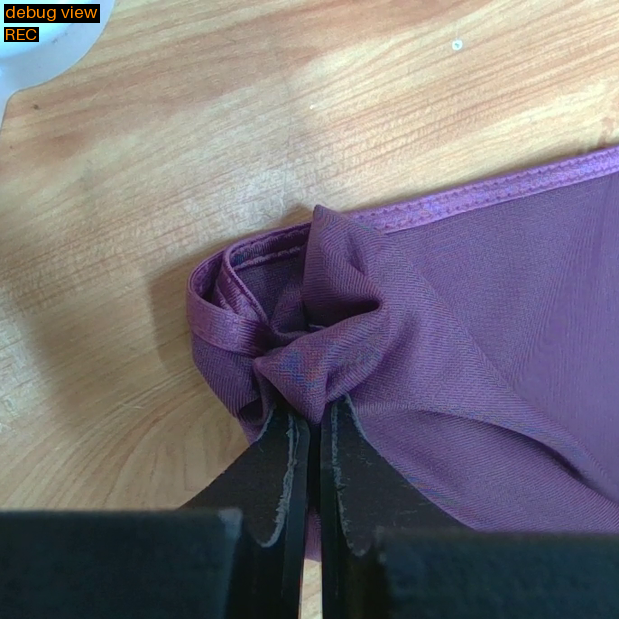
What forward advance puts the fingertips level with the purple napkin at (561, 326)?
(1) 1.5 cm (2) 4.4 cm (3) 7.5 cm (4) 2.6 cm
2
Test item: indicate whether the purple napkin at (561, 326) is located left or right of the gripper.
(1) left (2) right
2
